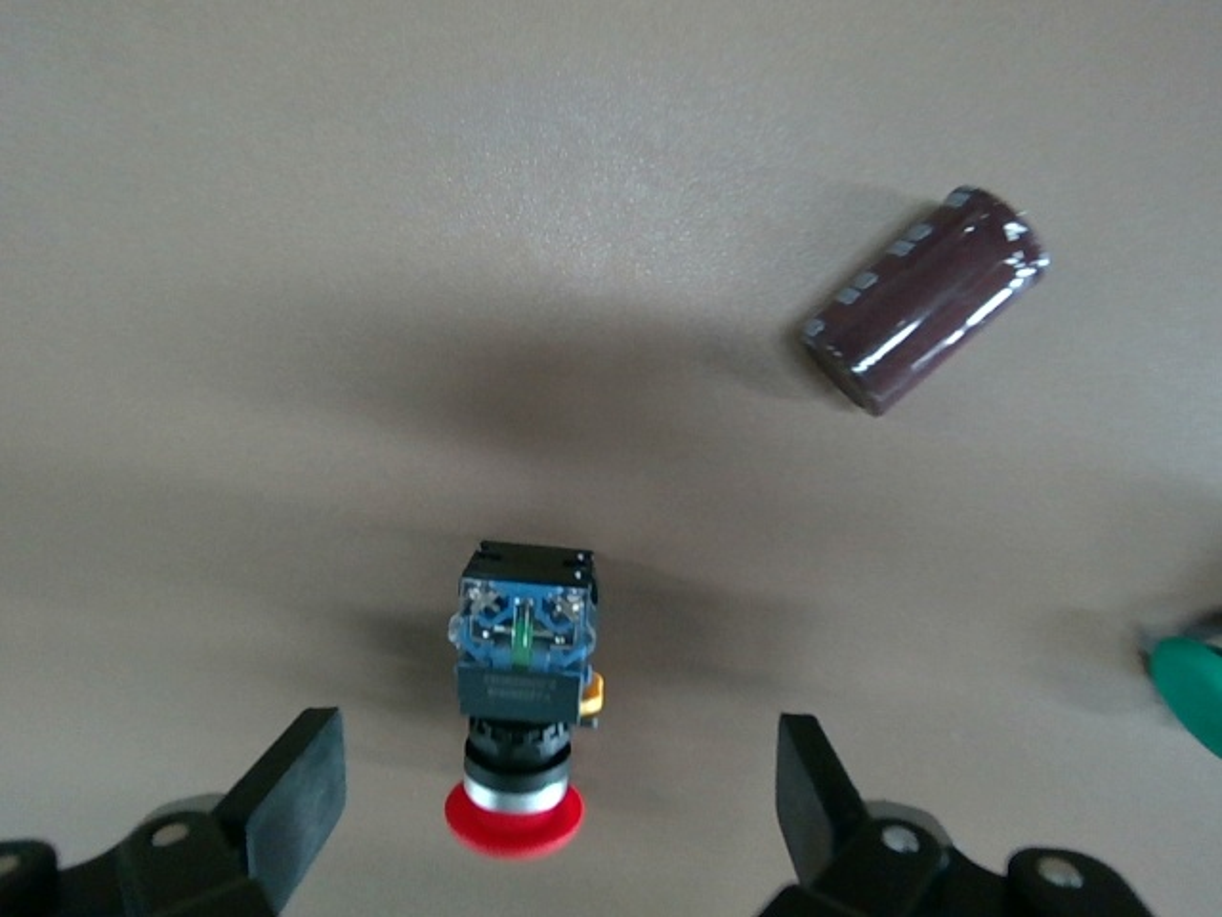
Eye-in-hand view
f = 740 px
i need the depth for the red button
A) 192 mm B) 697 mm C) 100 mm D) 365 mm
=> A)
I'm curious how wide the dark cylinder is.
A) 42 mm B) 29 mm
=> B)
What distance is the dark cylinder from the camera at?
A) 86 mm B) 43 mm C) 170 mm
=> C)
